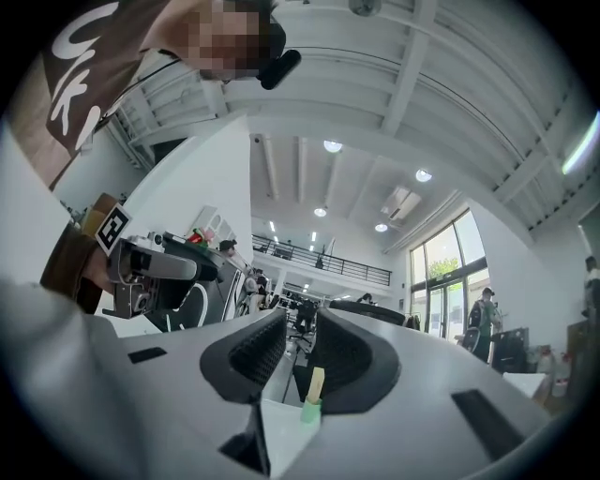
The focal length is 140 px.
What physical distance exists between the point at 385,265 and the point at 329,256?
2.69 metres

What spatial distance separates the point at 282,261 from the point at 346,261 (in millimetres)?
2805

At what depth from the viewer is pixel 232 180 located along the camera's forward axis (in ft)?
8.22

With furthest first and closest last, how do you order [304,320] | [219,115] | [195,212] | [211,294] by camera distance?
[304,320]
[195,212]
[219,115]
[211,294]

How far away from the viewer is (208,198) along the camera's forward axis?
79.10 inches

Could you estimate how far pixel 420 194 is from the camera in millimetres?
3923

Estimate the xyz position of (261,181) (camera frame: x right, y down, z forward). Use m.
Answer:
(-1.798, -2.605, 6.059)

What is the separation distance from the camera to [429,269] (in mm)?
3875

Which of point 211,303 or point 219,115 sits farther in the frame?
point 219,115

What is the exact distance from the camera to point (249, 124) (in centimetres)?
120.3

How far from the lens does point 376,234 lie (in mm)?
6368

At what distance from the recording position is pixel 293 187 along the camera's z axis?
6102 millimetres

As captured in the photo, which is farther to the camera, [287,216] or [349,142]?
[287,216]

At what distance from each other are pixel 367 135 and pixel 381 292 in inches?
236.42

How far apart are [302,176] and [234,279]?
520.5 cm

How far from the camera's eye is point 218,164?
77.99 inches

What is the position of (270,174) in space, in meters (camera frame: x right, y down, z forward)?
(-1.260, -2.665, 5.553)

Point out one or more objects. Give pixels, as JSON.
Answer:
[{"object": "green cup", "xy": [309, 405]}]
